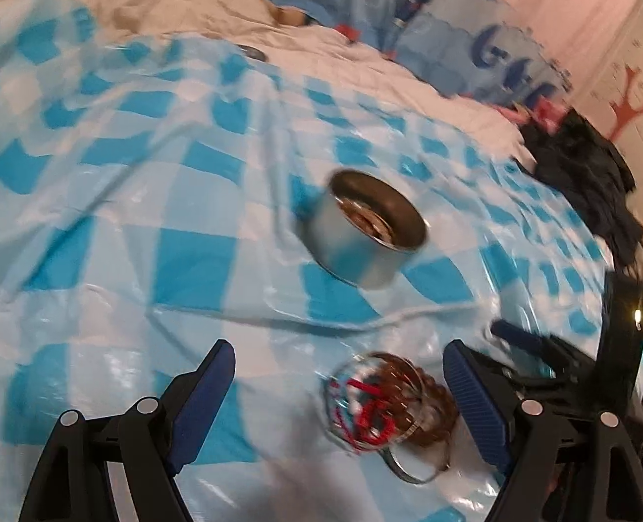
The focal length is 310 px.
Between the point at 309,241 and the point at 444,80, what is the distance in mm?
989

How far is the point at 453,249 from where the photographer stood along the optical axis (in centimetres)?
29.9

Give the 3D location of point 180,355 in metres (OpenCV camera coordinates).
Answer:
(-0.084, 0.056, 0.162)

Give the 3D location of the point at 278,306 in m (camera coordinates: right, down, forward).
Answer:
(-0.027, 0.029, 0.193)

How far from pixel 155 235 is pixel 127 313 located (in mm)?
57

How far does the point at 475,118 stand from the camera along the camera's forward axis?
32.48 inches

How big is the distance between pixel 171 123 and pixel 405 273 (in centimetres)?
25.1

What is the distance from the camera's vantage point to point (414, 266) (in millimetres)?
285

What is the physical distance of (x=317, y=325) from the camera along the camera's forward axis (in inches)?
7.82

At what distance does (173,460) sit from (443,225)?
12.86 inches

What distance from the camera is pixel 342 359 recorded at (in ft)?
0.655

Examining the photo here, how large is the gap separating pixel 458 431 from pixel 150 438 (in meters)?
0.202

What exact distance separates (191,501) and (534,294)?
432mm

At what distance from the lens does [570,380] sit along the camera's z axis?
0.143 metres

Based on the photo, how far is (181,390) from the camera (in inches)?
3.15

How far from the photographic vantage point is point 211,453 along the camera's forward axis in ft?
0.397

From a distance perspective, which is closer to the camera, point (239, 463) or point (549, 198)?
point (239, 463)

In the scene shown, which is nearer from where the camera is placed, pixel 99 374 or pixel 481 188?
pixel 99 374

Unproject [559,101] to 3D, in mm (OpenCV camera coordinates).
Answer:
(1243, -856, 1083)

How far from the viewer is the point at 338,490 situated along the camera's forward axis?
12.5cm

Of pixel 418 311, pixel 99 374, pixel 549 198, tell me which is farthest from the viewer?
pixel 549 198

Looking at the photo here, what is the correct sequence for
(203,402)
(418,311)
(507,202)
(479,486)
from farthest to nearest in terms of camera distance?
(507,202)
(418,311)
(479,486)
(203,402)

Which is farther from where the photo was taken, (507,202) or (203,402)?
(507,202)
